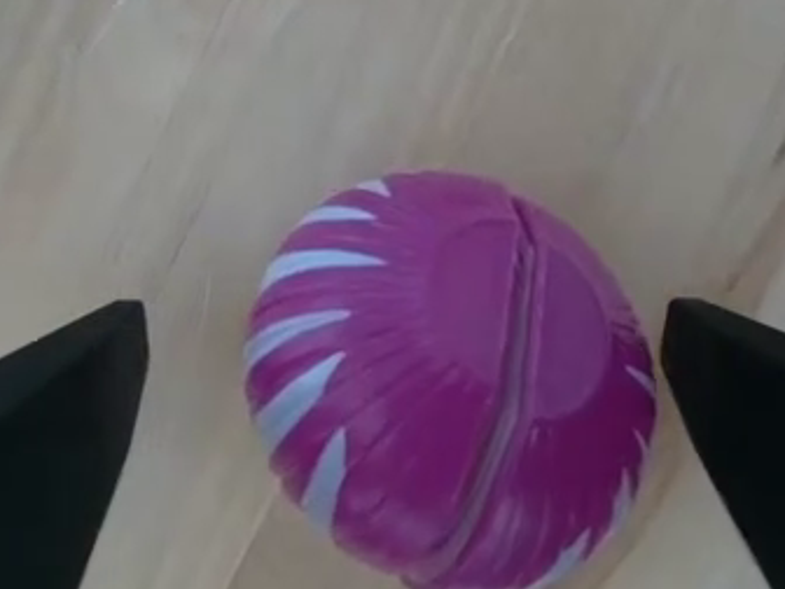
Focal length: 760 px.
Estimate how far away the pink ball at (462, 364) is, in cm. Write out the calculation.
Actual span ≈ 5.1 cm
Endpoints: (350, 552), (552, 215)
Apparent span = √((552 - 350)² + (552 - 215)²) = 393 px
Depth = focal length · actual span / apparent span = 760 · 5.1 / 393 = 9.9 cm
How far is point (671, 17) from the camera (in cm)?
12.5
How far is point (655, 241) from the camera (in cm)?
12.5
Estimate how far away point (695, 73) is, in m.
0.12
